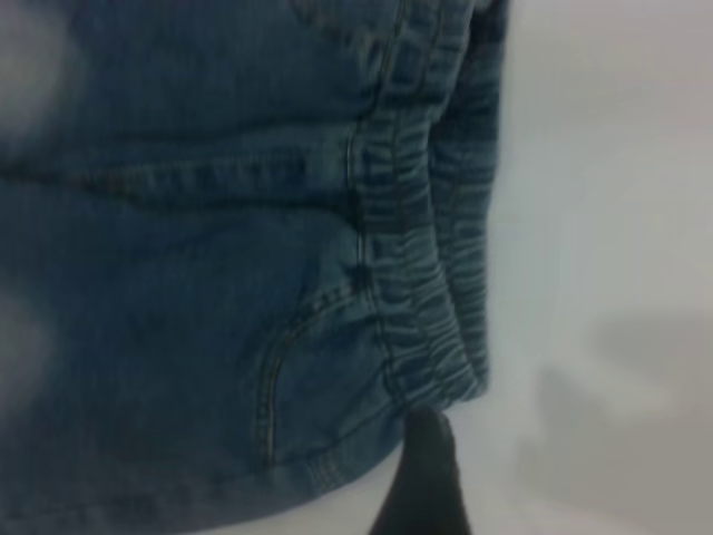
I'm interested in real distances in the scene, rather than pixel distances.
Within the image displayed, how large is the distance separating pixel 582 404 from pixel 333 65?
0.221m

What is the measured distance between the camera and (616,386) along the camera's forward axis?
33.3cm

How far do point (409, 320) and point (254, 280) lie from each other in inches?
3.53

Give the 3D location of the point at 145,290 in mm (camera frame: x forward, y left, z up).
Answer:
(394, 119, -9)

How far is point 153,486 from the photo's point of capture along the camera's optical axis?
38.2 centimetres

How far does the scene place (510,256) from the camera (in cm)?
35.6

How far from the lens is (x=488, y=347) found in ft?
1.155

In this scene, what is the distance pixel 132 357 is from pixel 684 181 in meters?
0.312

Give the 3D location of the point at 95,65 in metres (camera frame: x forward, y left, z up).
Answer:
(0.409, 0.153, 0.125)

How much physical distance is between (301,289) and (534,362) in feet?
0.419

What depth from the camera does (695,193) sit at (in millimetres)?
337

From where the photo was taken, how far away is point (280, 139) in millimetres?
376

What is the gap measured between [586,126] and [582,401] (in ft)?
0.466

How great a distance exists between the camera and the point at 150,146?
1.303 feet

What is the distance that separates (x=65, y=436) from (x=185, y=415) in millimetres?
78

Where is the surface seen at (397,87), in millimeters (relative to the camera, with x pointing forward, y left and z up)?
(371, -25, 102)

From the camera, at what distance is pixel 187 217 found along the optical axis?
0.391 metres

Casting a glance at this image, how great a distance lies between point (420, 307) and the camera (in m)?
0.351

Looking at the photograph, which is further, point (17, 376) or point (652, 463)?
point (17, 376)
